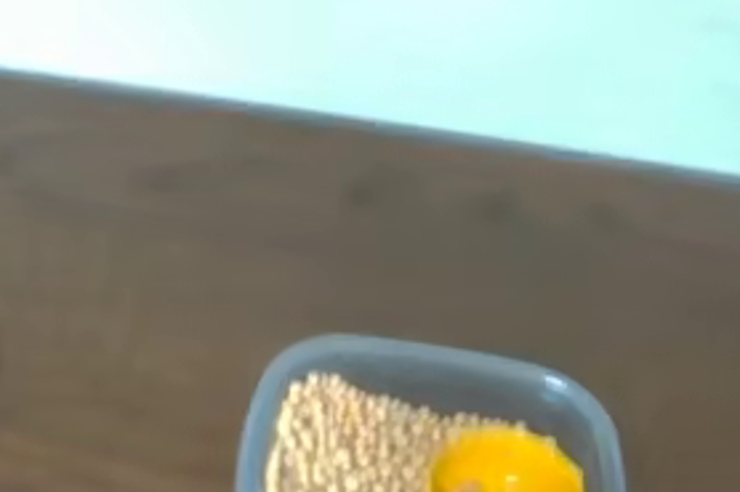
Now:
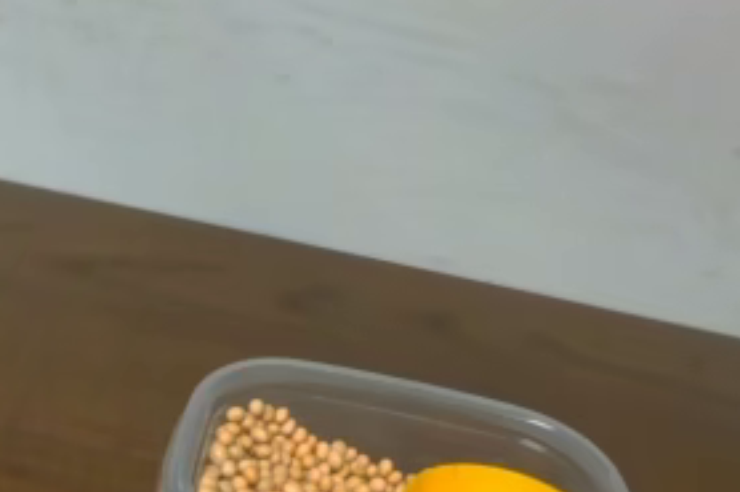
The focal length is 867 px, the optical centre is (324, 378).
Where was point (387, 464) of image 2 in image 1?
[425, 409]
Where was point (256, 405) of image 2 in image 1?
[314, 375]
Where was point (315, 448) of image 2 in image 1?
[364, 404]
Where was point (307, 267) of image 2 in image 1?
[374, 150]
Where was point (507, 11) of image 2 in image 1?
out of view
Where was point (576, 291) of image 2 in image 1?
[644, 150]
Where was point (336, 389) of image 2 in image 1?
[380, 360]
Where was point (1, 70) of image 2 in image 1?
out of view
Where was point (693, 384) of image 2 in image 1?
out of view
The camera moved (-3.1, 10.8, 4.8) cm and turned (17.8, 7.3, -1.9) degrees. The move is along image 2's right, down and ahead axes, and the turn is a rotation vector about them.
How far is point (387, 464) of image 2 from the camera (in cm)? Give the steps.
Same point in image 1: (425, 409)
Lens distortion: small
Corrected for the turn = (425, 409) rotated by (-17.8, -7.3, 1.9) degrees = (310, 692)
Parallax in y = 692 - 464 = 228 px
Pixels from centre = 692 - 378 = 314 px
Depth = (focal length · move down - pixels from centre · move ahead) / parallax = (867 · 10.8 - 314 · 4.8) / 228 = (9363.6 - 1507.2) / 228 = 7856.4 / 228 = 34.5 cm
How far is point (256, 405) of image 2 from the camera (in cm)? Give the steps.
Same point in image 1: (314, 375)
Lens distortion: small
Corrected for the turn = (314, 375) rotated by (-17.8, -7.3, 1.9) degrees = (194, 652)
Parallax in y = 652 - 405 = 247 px
Pixels from centre = 652 - 378 = 274 px
Depth = (focal length · move down - pixels from centre · move ahead) / parallax = (867 · 10.8 - 274 · 4.8) / 247 = (9363.6 - 1315.2) / 247 = 8048.4 / 247 = 32.6 cm
